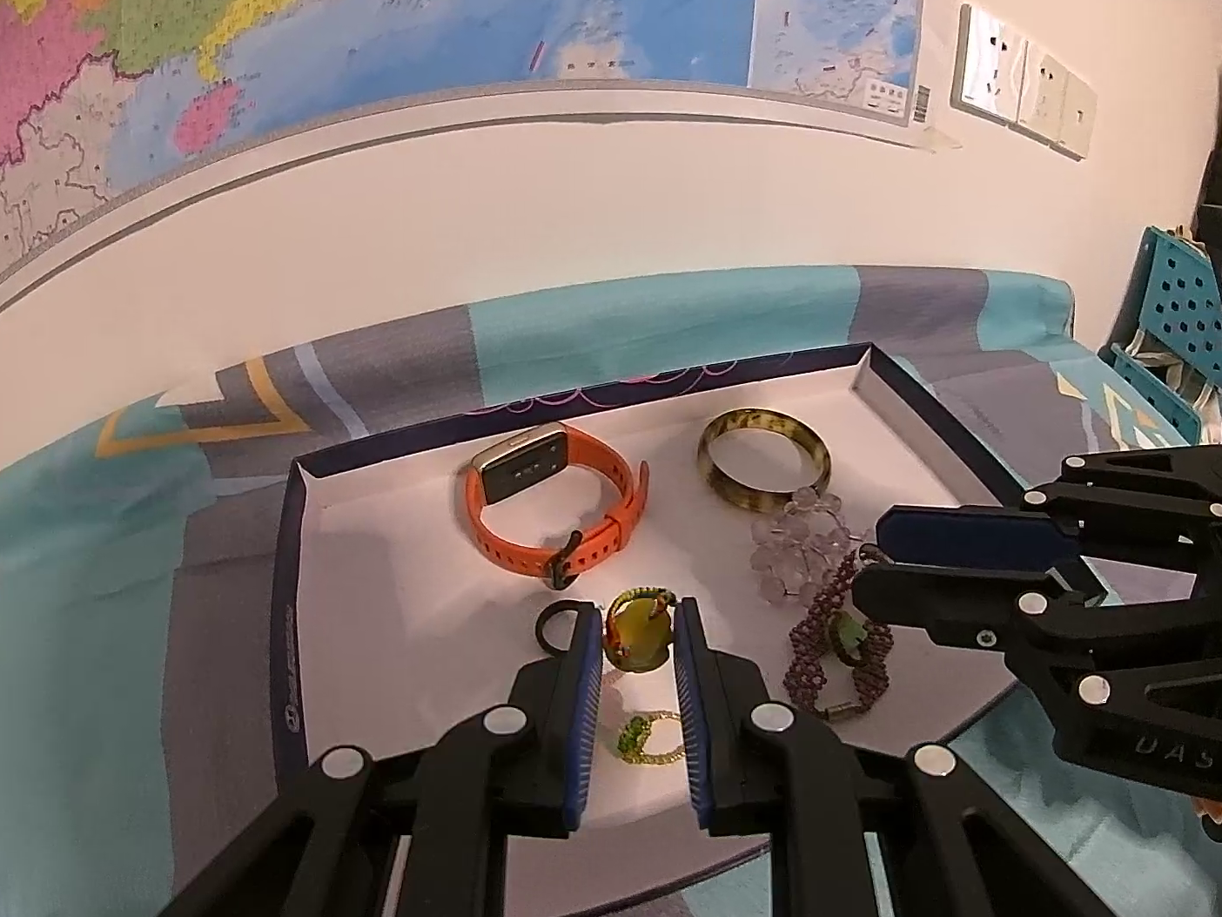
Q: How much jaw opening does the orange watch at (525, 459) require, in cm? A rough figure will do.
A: About 7 centimetres across.
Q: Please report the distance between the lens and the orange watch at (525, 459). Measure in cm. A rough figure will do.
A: The depth is 21 centimetres.
